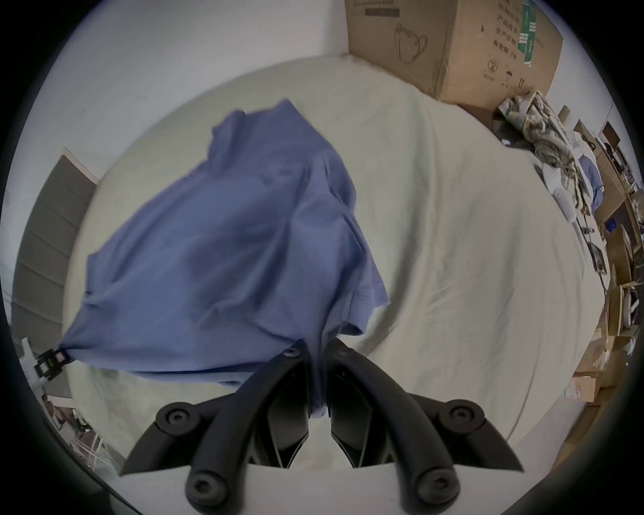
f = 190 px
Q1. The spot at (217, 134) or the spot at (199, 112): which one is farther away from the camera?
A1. spot at (199, 112)

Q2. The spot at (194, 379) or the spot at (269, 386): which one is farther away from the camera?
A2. spot at (194, 379)

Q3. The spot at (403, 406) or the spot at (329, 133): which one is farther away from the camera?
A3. spot at (329, 133)

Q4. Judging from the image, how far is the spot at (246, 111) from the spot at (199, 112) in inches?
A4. 9.5

